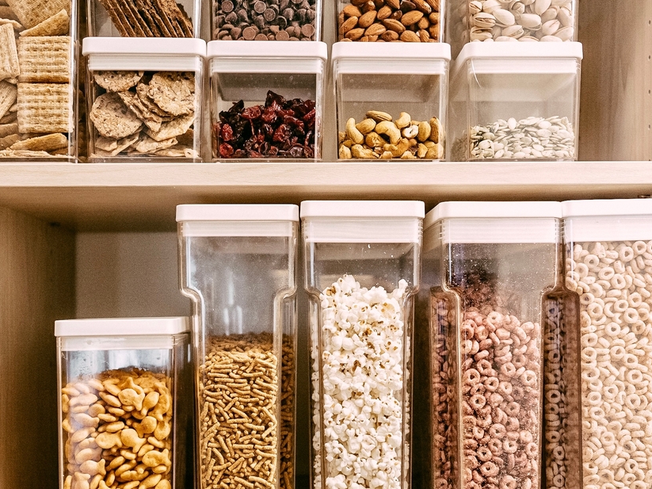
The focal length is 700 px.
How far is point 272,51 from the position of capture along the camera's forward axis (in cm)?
86

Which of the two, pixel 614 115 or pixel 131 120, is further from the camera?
pixel 614 115

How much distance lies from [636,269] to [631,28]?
0.37 m

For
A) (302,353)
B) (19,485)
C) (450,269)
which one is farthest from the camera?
(302,353)

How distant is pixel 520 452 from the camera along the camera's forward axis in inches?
32.5

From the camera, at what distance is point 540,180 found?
0.84 metres

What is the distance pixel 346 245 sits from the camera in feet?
2.76

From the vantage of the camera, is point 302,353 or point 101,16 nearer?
point 101,16

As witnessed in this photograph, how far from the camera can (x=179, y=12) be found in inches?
34.6

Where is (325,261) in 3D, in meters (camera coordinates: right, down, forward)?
(0.00, 0.02, 0.84)

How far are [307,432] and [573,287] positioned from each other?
443 millimetres

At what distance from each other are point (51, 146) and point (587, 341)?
68 centimetres

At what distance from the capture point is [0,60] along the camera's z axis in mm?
832

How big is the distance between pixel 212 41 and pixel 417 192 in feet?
1.05

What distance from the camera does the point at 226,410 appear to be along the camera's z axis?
0.84 metres

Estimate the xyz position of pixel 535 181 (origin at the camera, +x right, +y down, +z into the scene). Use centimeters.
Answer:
(25, -8, 84)

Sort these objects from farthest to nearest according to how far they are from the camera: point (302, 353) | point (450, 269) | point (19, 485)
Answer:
point (302, 353), point (19, 485), point (450, 269)

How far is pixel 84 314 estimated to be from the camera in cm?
125

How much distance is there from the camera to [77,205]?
3.14ft

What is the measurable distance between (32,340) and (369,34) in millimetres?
673

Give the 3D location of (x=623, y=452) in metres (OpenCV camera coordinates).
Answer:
(0.36, 0.25, 0.84)

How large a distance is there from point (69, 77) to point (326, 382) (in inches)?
18.9

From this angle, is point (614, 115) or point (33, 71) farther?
point (614, 115)
